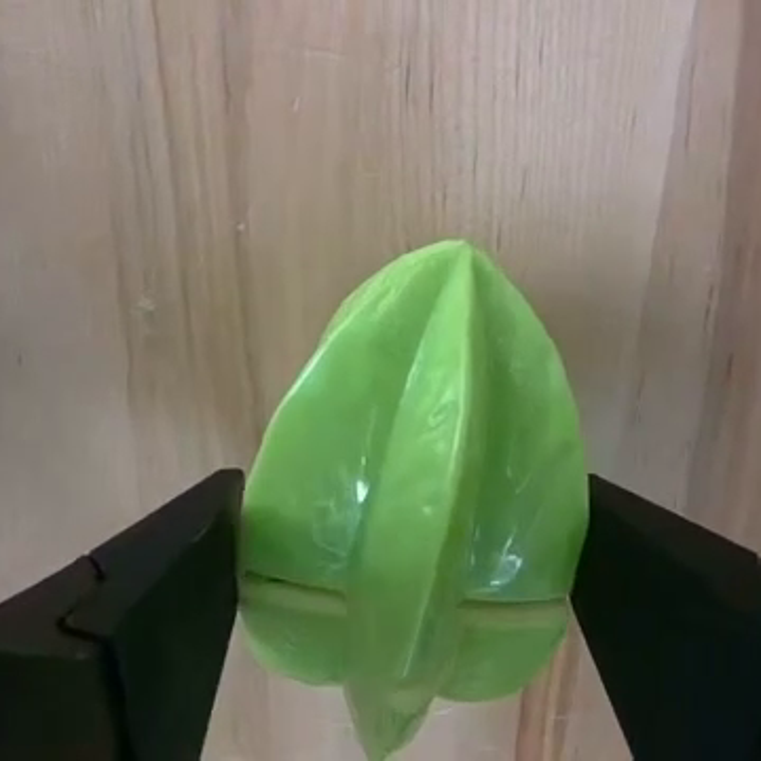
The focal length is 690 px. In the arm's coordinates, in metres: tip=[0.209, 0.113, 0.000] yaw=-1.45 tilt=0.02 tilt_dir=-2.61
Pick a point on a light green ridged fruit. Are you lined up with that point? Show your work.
Light green ridged fruit: pixel (411, 546)
Going straight down, the gripper lands at: (414, 506)
Offset right in the picture ≈ -0.003 m
Offset up in the picture ≈ 0.009 m (measured parallel to the ground, though from here the point appears below the landing spot)
Picture right, in the arm's axes = (cos(yaw), sin(yaw)) = (cos(-1.45), sin(-1.45)) = (0.121, -0.993)
Picture up, in the arm's axes = (-sin(yaw), cos(yaw)) = (0.993, 0.121)
Move = offset right * picture right + offset up * picture up = -0.003 * (0.121, -0.993) + 0.009 * (0.993, 0.121) = (0.009, 0.004) m
Goal = tip + move = (0.209, 0.113) + (0.009, 0.004) = (0.218, 0.117) m
Distance to move = sqrt(0.009^2 + 0.004^2) = 0.010 m
Lined up (within 0.02 m)? 0.010 < 0.02, so yes
